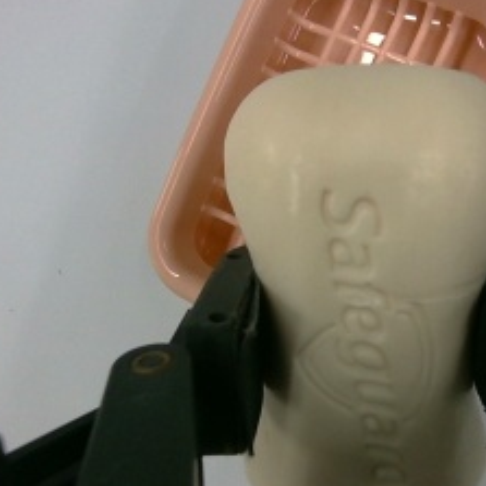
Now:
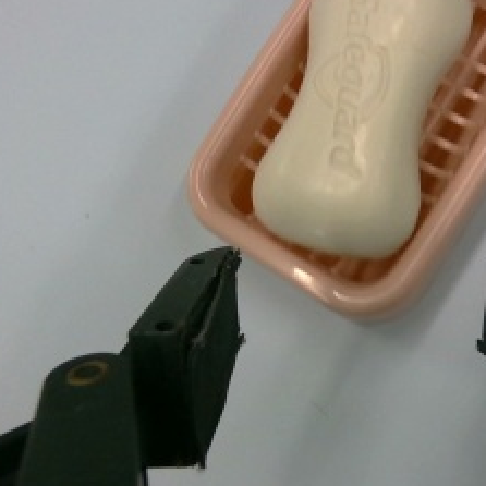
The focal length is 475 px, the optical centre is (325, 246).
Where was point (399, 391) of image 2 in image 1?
hidden
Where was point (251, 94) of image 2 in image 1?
[202, 142]
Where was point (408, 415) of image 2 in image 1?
hidden
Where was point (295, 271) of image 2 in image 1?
hidden
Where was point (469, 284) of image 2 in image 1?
hidden
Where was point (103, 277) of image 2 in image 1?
[88, 332]
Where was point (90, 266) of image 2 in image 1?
[73, 322]
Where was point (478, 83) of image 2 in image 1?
hidden
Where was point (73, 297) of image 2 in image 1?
[62, 354]
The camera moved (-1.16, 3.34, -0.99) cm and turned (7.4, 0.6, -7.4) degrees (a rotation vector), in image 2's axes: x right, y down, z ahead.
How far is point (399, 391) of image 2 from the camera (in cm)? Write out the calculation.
Same point in image 1: hidden, so can't triangulate
Estimated depth ≈ 16.2 cm
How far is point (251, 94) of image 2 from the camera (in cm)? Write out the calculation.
Same point in image 1: (202, 142)
Lens distortion: small
Corrected for the turn = (202, 142) rotated by (-7.4, -0.6, 7.4) degrees = (210, 190)
Shift in y = 190 - 94 = 96 px
Pixels from centre = 190 - 246 = -56 px
Depth = (focal length × move down - pixels from centre × move ahead) / shift = (475 × 3.34 - (-56) × (-0.99)) / 96 = (1586.5 - 55.44) / 96 = 1531.06 / 96 = 15.9 cm
